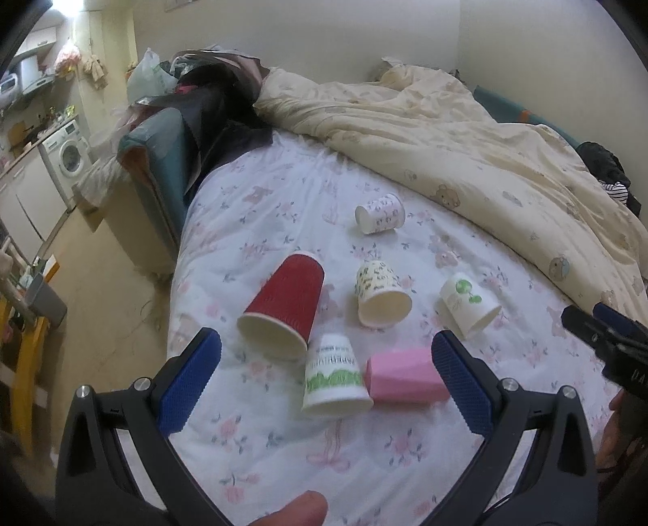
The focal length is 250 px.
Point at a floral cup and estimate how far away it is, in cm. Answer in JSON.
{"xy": [381, 293], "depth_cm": 28.6}
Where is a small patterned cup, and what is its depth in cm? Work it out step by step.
Pixel: (381, 213)
Endpoints: (357, 225), (403, 206)
Size in pixels = sqrt((403 - 357)**2 + (225 - 206)**2) = 50 px
True size ~ 9.0 cm
Depth = focal length * true size / size in pixels = 250 * 9.0 / 50 = 45.0 cm
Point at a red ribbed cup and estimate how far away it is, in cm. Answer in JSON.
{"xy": [286, 314], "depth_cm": 25.4}
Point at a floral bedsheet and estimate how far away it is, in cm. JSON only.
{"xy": [284, 457], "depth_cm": 20.6}
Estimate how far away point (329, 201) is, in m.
0.500
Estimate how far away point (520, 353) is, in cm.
28.1
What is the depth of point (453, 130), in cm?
69.2
